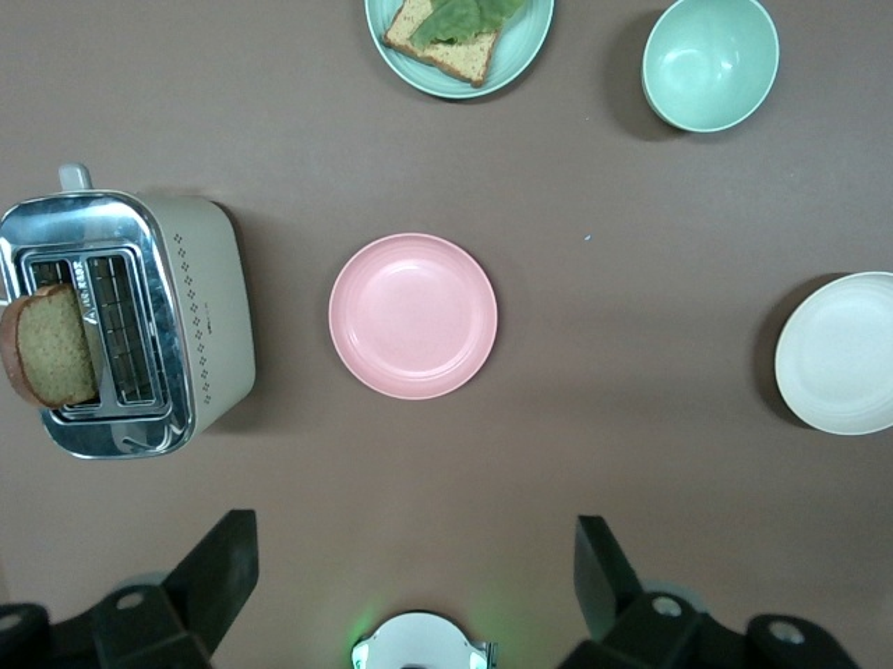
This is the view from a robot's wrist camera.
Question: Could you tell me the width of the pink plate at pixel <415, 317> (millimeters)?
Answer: Looks like 201 mm.

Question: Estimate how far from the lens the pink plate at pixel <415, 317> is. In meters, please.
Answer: It's about 0.658 m away.

